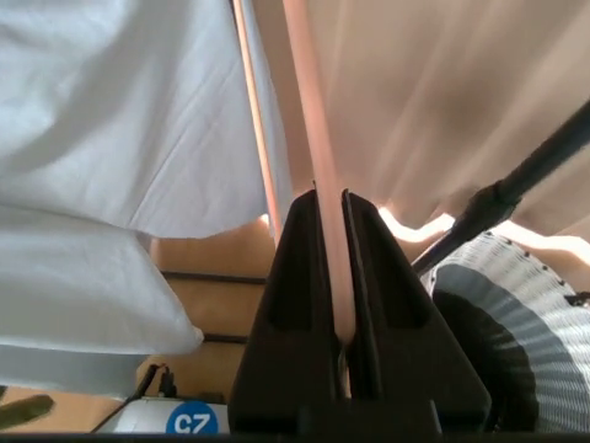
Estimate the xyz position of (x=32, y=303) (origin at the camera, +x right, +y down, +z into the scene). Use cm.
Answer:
(-24.9, 7.8, 38.0)

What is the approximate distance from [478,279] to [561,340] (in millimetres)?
175

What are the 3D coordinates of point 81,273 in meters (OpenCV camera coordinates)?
(-0.219, 0.054, 0.413)

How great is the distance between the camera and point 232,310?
1.055m

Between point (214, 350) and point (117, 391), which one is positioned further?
point (214, 350)

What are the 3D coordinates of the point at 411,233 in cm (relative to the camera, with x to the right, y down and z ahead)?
(32.8, 3.4, 112.0)

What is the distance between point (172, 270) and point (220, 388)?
329mm

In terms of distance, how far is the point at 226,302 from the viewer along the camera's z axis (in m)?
1.061

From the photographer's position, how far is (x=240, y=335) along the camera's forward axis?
1.034 m

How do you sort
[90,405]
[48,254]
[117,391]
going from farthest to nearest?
1. [90,405]
2. [117,391]
3. [48,254]

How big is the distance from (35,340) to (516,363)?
90.5 cm

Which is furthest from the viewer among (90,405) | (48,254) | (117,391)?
(90,405)

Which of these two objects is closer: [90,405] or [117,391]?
[117,391]

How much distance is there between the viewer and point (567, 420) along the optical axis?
74.2 cm

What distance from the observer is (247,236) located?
1.142 m

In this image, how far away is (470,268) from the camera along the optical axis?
0.779 metres

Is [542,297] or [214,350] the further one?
[214,350]

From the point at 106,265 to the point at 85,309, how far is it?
2.41 inches

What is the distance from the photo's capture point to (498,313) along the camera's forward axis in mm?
825

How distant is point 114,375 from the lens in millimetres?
676

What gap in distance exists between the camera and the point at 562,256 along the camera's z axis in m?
1.095

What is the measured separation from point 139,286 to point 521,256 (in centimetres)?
61.8

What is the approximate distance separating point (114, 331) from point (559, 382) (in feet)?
2.627
